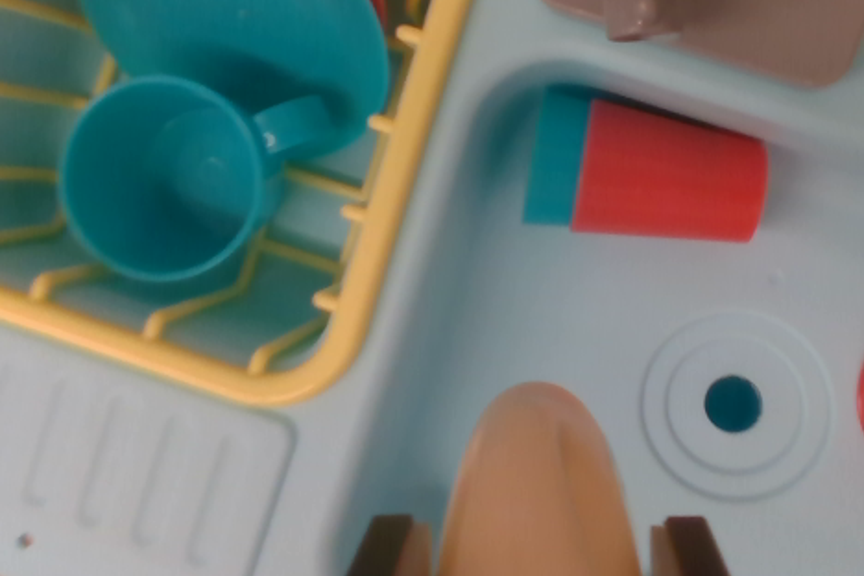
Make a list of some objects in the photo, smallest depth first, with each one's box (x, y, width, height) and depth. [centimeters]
red mug: [570, 100, 198, 142], 32.4 cm
teal mug: [61, 76, 273, 206], 36.2 cm

